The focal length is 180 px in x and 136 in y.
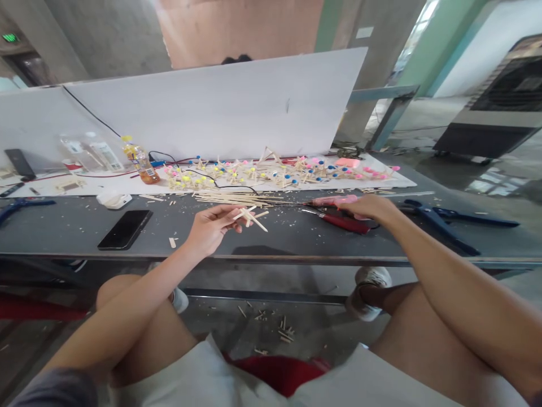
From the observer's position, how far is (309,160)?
0.78 metres

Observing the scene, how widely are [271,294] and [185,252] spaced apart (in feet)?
2.18

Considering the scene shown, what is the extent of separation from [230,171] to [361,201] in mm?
448

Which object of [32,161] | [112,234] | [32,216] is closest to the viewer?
[112,234]

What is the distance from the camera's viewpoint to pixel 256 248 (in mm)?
400

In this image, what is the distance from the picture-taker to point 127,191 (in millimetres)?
550

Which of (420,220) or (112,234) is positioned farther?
(420,220)

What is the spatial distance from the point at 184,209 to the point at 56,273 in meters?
0.67

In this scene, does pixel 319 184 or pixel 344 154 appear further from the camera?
pixel 344 154

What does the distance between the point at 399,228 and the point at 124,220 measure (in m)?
0.61

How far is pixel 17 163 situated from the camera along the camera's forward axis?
0.69 meters

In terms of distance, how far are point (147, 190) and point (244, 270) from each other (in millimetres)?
815

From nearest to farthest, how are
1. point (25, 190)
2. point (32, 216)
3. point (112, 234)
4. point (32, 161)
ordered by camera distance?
point (112, 234), point (32, 216), point (25, 190), point (32, 161)

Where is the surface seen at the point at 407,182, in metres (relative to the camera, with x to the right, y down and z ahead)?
(0.396, -0.084, 0.656)

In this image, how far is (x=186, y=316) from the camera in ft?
2.72

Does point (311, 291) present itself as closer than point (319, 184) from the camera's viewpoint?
No

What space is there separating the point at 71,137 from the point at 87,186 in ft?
0.99

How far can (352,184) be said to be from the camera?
0.65 metres

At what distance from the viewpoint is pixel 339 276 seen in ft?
3.74

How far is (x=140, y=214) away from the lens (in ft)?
1.49

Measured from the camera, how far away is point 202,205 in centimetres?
51.9

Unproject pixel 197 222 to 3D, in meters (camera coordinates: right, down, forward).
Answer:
(-0.128, 0.043, 0.291)

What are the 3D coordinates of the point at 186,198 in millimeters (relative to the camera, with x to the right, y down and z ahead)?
(-281, -23, 552)
